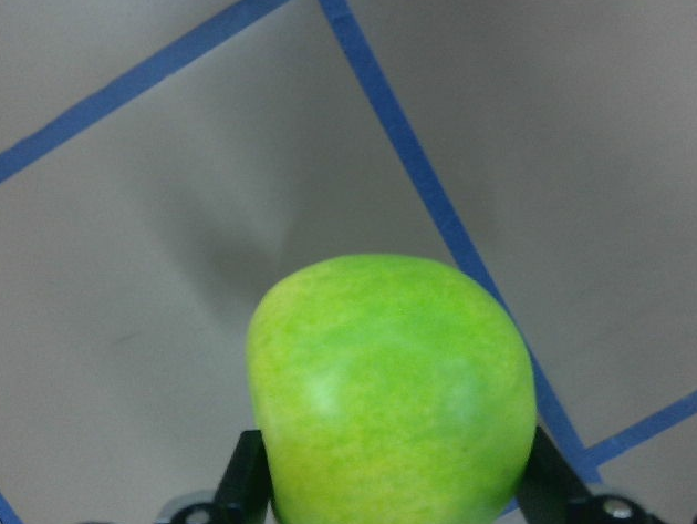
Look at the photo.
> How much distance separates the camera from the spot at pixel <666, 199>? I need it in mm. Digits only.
214
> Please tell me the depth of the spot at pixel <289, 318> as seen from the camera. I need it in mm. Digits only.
151
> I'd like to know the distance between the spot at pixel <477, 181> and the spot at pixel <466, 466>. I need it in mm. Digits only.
119
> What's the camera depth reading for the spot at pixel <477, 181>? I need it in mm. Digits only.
211
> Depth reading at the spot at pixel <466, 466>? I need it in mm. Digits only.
132
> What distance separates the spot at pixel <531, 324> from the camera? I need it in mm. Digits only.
221
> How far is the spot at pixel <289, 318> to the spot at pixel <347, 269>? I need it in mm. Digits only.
24
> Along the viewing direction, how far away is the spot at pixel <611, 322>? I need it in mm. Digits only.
222
